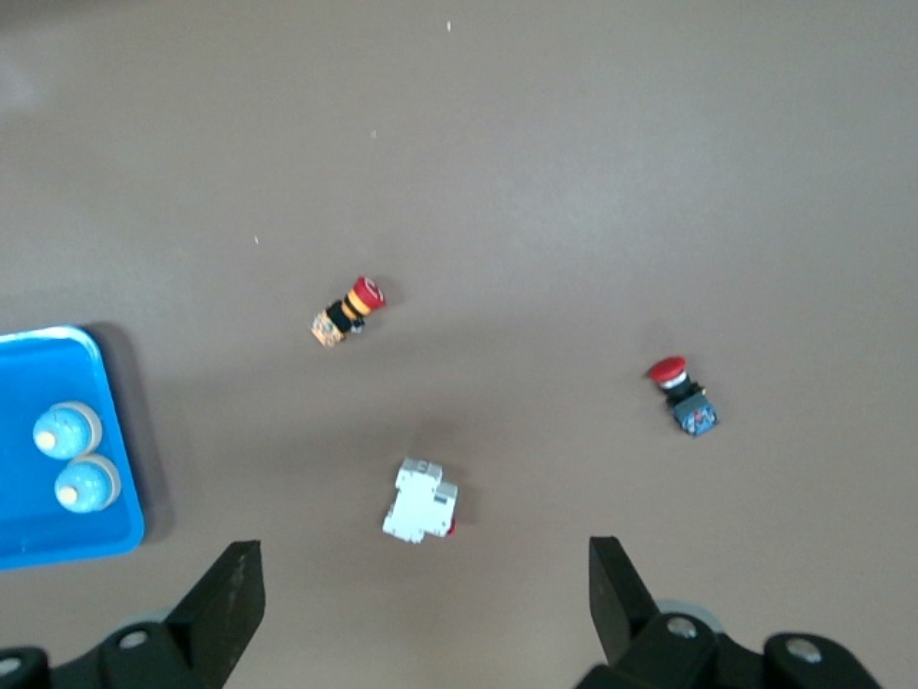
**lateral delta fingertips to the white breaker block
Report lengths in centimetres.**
left 3.1 centimetres

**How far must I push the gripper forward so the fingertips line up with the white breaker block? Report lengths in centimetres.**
40.8 centimetres

